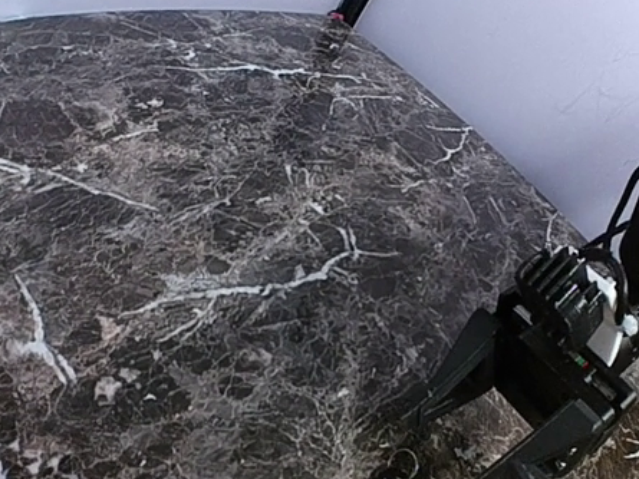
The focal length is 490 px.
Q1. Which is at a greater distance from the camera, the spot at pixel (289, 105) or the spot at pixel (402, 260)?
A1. the spot at pixel (289, 105)

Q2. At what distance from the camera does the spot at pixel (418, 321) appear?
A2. around 356 mm

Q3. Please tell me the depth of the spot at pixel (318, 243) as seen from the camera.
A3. around 366 mm

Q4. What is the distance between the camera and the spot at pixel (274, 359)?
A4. around 281 mm

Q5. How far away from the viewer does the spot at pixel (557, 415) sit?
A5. around 211 mm

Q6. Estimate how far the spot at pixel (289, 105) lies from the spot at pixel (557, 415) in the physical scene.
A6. around 382 mm

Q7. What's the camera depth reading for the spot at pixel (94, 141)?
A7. around 330 mm

